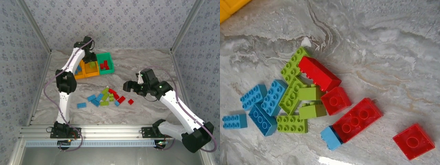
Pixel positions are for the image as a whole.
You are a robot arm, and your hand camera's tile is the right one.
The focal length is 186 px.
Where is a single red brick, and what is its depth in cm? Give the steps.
Position in the image: (413, 141)
Edge pixels: (401, 150), (427, 134)
Size in pixels = √((427 − 401)² + (150 − 134)²) = 31 px
True size ≈ 3.3 cm
Depth = focal length × true size ÷ size in pixels = 186 × 3.3 ÷ 31 = 19.8 cm
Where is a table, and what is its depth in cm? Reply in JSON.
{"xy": [390, 51], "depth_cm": 24.1}
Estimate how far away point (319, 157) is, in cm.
31.4
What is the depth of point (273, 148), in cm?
37.6
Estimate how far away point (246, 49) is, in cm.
40.9
